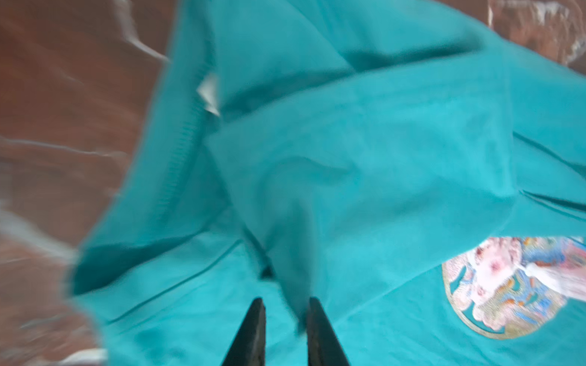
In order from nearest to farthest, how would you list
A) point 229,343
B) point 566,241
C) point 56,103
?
point 56,103, point 229,343, point 566,241

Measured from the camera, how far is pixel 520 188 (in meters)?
0.161

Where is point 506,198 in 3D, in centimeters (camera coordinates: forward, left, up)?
(15.4, -12.7, -0.8)

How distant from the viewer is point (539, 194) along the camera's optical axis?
0.542 ft

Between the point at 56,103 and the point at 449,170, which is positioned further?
the point at 449,170

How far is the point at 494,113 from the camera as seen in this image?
0.449ft

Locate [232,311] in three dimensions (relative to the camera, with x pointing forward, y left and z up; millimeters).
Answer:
(133, 32, -63)

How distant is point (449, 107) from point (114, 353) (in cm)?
20.3

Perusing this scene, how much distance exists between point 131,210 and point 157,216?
12 millimetres

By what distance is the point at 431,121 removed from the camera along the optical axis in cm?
13.1

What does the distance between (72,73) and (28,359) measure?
124mm

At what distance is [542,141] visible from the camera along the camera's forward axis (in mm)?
162

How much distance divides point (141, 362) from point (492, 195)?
0.209 meters

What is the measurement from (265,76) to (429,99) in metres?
0.083

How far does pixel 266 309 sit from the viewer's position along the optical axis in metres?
0.137

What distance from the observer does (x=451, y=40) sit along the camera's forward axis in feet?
0.429

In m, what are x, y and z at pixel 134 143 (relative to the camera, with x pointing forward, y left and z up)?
(0.111, 0.072, 0.017)

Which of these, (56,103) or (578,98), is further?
(578,98)

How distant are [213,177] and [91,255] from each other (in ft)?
0.210

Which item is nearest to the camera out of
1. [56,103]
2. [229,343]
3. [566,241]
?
[56,103]

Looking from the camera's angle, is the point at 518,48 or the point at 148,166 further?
the point at 518,48

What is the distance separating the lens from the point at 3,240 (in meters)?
0.105

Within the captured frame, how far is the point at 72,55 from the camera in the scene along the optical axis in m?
0.099
